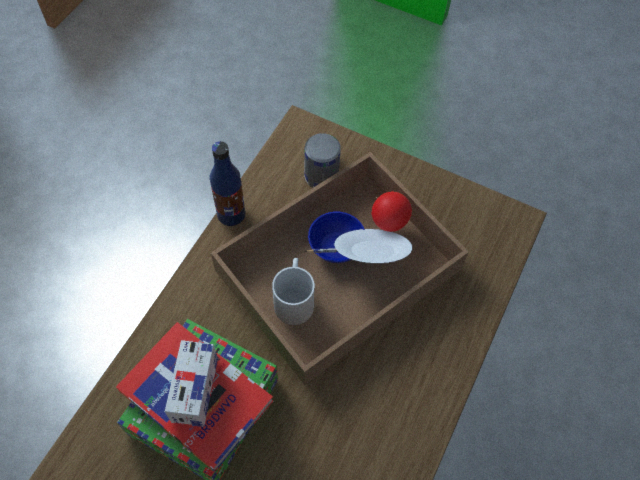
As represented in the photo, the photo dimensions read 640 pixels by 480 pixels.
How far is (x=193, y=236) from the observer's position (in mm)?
2424

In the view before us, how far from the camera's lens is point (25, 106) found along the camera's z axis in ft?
8.813

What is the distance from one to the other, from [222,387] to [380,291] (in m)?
0.384

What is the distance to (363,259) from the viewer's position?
132.0 centimetres

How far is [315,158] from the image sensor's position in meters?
1.436

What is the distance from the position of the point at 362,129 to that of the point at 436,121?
28.6 centimetres

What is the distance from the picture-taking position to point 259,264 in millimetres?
1435

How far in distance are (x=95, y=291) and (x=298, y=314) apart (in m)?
1.205

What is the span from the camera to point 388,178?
4.818ft

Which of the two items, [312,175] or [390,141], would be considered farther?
[390,141]

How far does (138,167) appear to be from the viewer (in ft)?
8.397

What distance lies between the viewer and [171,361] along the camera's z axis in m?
1.222

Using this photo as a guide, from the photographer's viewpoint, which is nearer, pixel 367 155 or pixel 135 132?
pixel 367 155

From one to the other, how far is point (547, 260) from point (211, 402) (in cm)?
156.1

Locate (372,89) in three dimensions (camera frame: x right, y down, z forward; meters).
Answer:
(0.205, -0.587, 2.762)

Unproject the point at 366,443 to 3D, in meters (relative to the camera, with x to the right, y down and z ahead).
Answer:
(0.083, 0.364, 1.266)

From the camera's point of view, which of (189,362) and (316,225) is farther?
(316,225)

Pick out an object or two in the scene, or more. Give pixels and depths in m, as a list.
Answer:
- plate [373,246]: 1.388 m
- can [321,158]: 1.436 m
